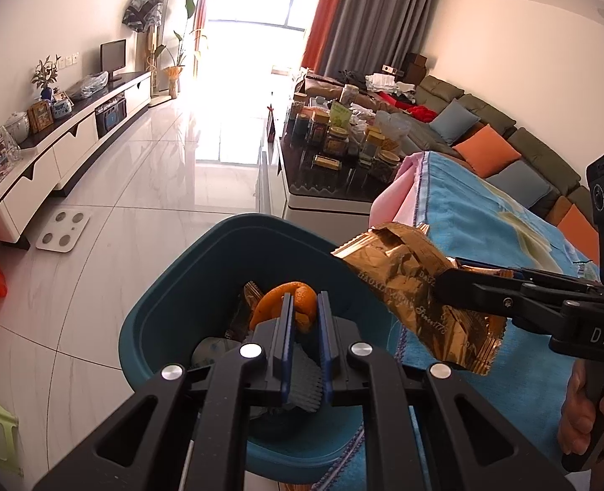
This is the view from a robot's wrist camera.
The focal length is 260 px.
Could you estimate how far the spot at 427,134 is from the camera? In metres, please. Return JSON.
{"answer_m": 1.74}
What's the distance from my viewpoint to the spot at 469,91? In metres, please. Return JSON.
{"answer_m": 1.92}
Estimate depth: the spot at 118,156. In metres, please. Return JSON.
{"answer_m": 1.36}
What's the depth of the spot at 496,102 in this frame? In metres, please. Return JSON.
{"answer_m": 1.61}
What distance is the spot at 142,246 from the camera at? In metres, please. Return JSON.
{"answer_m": 0.95}
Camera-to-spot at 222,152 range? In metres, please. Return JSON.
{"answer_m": 1.65}
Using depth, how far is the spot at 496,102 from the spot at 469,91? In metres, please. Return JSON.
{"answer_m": 0.41}
